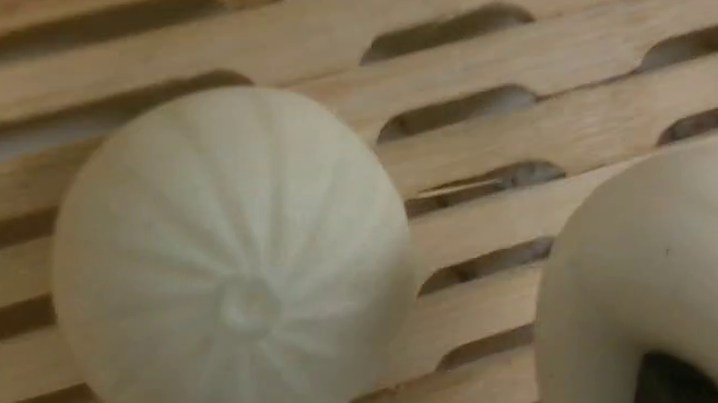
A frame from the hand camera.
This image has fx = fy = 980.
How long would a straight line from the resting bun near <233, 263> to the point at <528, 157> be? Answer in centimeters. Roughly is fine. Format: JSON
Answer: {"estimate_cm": 7}
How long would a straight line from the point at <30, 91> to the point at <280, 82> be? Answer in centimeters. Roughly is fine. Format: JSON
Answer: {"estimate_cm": 4}
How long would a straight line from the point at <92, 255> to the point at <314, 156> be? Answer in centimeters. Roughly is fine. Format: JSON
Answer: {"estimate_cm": 3}
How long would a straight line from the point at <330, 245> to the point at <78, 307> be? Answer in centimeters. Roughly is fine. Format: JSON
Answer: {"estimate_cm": 3}
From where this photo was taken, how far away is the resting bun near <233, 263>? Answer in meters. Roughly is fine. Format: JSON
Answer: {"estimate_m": 0.13}
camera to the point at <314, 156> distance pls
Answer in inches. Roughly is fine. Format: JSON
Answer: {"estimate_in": 5}
